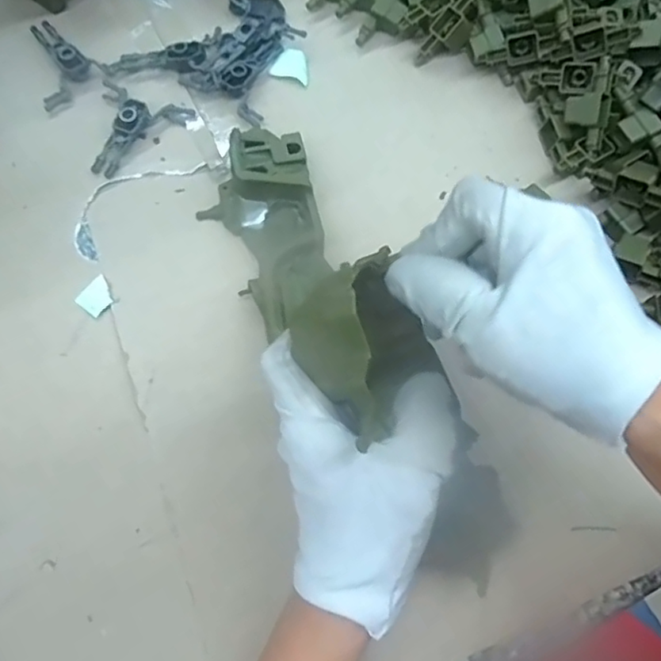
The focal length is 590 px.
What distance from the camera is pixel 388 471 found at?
0.242 meters

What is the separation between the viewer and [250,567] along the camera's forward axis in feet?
1.075

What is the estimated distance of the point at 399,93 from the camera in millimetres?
464

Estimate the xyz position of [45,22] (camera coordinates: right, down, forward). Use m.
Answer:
(-0.222, -0.240, 0.463)

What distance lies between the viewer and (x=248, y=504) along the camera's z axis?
340 millimetres

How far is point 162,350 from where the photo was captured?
0.377 meters

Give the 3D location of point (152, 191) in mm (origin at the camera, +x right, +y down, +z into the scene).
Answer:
(-127, -99, 424)

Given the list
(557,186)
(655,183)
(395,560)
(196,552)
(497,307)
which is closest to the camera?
(497,307)

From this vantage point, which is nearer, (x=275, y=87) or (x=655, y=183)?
(x=655, y=183)

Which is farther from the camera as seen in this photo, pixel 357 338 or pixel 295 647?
pixel 295 647

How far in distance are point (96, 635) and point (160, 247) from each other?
9.36 inches

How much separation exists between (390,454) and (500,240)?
9.6 centimetres

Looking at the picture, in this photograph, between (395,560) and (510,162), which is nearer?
(395,560)

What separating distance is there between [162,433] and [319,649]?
0.518 feet

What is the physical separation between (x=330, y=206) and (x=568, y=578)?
0.275 meters

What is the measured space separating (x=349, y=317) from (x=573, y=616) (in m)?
0.230

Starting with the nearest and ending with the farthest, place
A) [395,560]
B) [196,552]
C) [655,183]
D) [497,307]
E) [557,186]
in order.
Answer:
[497,307], [395,560], [196,552], [655,183], [557,186]

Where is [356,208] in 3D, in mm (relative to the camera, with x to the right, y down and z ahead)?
(18, -87, 421)

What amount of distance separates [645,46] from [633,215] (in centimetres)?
12.3

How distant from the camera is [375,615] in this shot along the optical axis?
0.818 ft

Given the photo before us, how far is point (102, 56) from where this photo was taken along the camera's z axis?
457mm

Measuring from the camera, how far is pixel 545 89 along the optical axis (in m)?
0.450

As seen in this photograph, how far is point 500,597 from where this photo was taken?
0.333m
